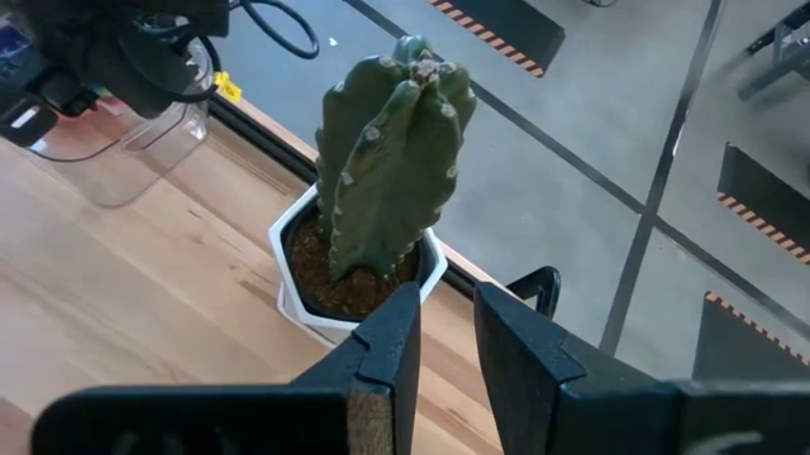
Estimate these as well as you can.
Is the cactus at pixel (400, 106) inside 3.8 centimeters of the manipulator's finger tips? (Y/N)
N.
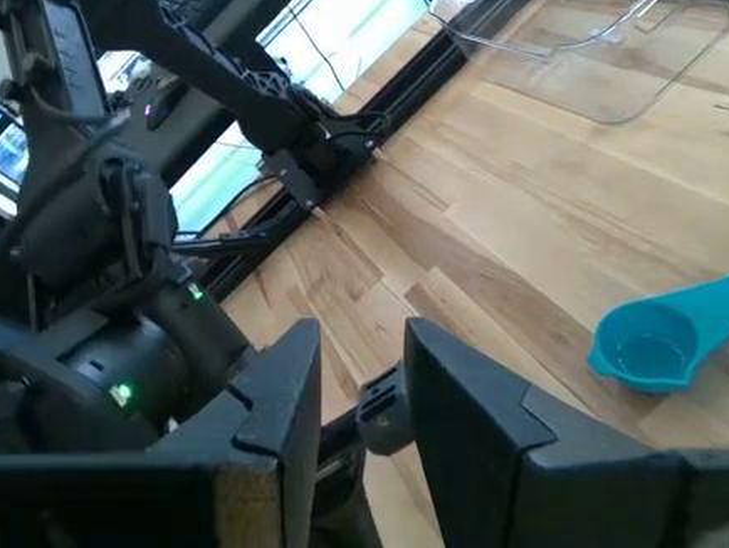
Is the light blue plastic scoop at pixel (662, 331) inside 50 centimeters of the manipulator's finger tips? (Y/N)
Y.
